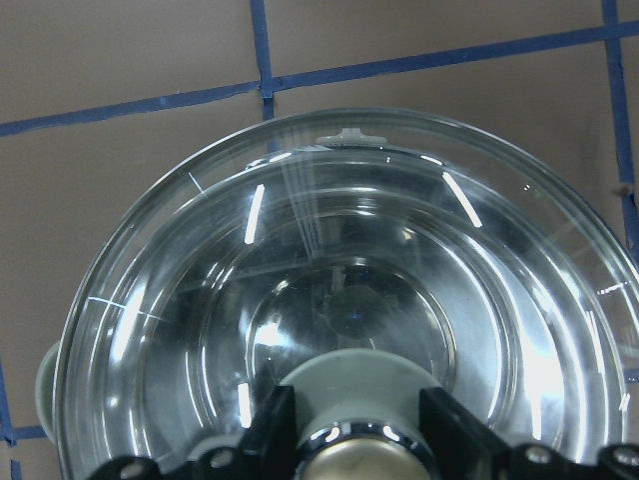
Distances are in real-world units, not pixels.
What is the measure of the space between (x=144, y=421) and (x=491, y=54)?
0.310 m

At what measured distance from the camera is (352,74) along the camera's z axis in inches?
12.97

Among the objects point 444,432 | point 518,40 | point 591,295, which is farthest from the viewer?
point 518,40

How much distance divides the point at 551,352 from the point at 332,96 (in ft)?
0.720

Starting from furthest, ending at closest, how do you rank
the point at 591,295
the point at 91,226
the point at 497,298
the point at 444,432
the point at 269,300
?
the point at 91,226 > the point at 269,300 > the point at 497,298 > the point at 591,295 > the point at 444,432

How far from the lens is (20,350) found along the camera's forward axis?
1.186 ft

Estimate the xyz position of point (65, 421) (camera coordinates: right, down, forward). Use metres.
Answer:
(-0.109, 0.077, 0.193)

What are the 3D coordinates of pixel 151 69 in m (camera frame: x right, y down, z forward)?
(-0.130, -0.124, 0.343)

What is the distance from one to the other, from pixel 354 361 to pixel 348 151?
0.302 feet

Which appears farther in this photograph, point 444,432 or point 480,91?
point 480,91

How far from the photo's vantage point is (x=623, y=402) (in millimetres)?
191

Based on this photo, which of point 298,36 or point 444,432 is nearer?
point 444,432

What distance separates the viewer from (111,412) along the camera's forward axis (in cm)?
20.2

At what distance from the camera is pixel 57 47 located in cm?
34.9

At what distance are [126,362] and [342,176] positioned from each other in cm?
12.8

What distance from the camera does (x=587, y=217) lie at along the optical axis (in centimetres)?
18.4

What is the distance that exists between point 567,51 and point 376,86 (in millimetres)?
132

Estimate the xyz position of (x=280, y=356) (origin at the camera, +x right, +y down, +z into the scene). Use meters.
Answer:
(-0.024, 0.063, 0.241)

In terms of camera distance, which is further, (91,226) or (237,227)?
(91,226)

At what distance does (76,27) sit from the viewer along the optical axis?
347 mm

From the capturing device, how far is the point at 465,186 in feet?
0.653

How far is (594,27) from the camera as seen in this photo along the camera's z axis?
0.314 metres

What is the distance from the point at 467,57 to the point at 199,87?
0.194 m
